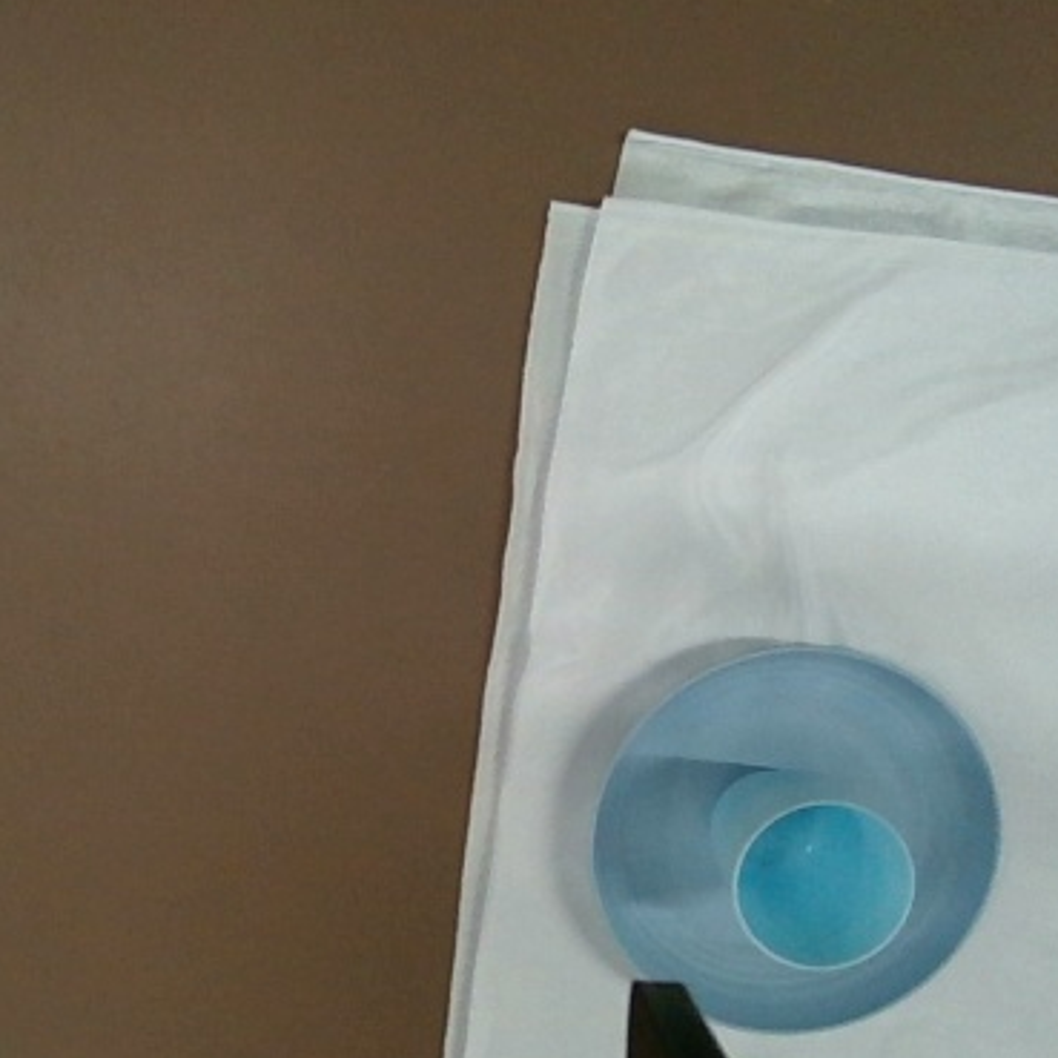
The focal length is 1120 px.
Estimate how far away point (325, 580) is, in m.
0.550
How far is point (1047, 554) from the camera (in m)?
0.535
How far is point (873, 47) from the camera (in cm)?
50.4
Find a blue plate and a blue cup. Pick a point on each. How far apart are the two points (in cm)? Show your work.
Blue plate: at (675, 818), depth: about 55.5 cm
Blue cup: at (824, 884), depth: about 52.1 cm
Offset in the image plane: about 6.6 cm
Depth offset = 55.5 - 52.1 = 3.4 cm
Distance = sqrt(offset in the image plane^2 + depth offset^2) = sqrt(6.6^2 + 3.4^2) = 7.4 cm
